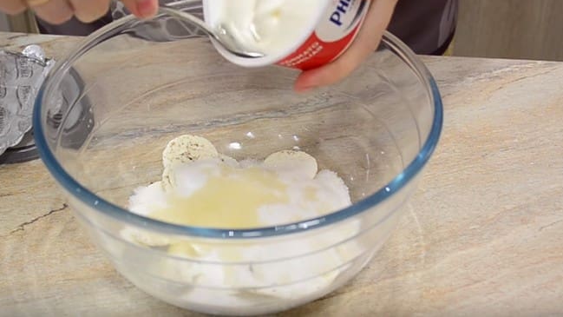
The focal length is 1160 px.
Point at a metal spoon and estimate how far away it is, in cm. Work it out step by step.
Position in the image: (214, 34)
Endpoints: (160, 7), (263, 56)
Span in the image = √((263 − 160)² + (56 − 7)²) = 114 px
Physical span ≈ 6.8 cm
Depth = focal length × physical span ÷ span in the image = 1160 × 6.8 ÷ 114 = 69.2 cm
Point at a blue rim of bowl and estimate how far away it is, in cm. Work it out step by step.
Position in the image: (238, 234)
Endpoints: (47, 168), (428, 158)
Span in the image = √((428 − 47)² + (168 − 158)²) = 381 px
Physical span ≈ 20.6 cm
Depth = focal length × physical span ÷ span in the image = 1160 × 20.6 ÷ 381 = 62.7 cm
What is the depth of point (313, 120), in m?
0.821
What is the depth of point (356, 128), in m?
0.802
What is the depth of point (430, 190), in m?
0.759
